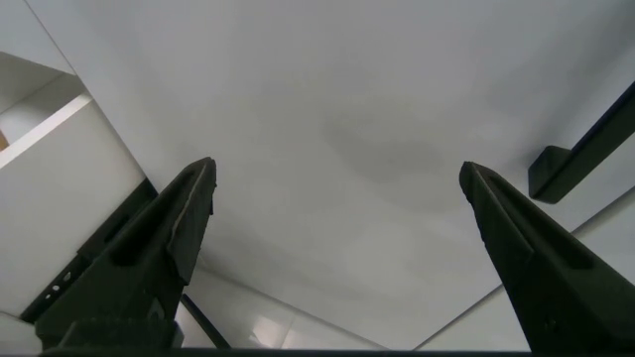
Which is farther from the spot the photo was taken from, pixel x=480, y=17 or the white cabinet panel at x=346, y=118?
The white cabinet panel at x=346, y=118, I'd say.
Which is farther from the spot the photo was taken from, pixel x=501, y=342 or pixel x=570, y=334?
Pixel x=501, y=342, I'd say.
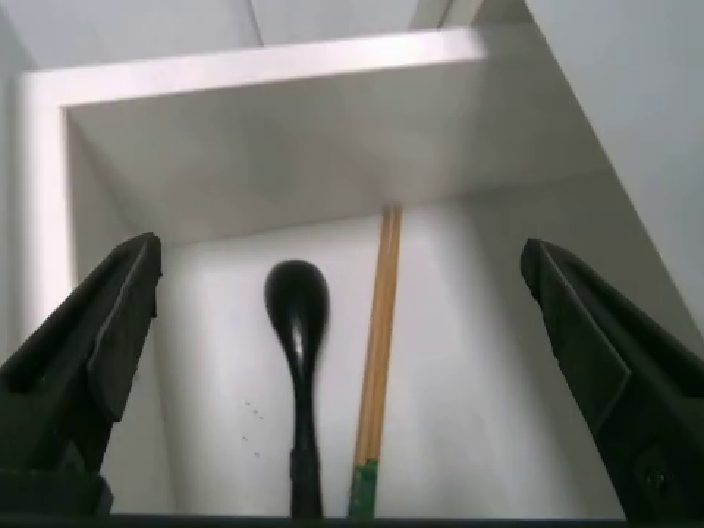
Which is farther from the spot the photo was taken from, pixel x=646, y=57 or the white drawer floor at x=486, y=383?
The white drawer floor at x=486, y=383, I'd say.
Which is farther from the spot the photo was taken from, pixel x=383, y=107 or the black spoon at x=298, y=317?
The black spoon at x=298, y=317, I'd say.
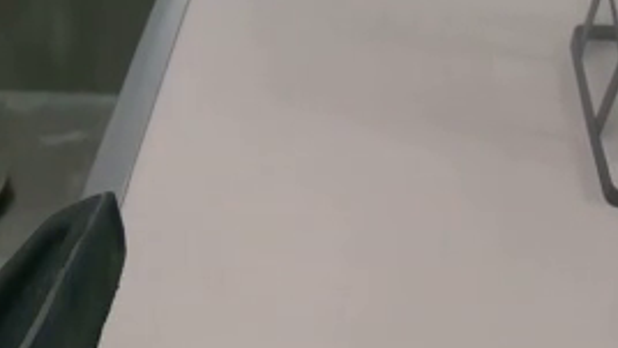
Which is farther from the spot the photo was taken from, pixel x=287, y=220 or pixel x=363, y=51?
Pixel x=363, y=51, I'd say.
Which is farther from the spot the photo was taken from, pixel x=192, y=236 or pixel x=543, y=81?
Pixel x=543, y=81, I'd say.
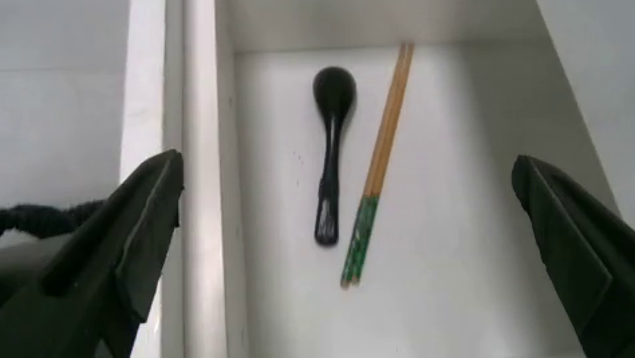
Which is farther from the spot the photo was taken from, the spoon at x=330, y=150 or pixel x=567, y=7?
The spoon at x=330, y=150, I'd say.
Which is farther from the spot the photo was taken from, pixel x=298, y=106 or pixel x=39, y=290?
Pixel x=298, y=106, I'd say.
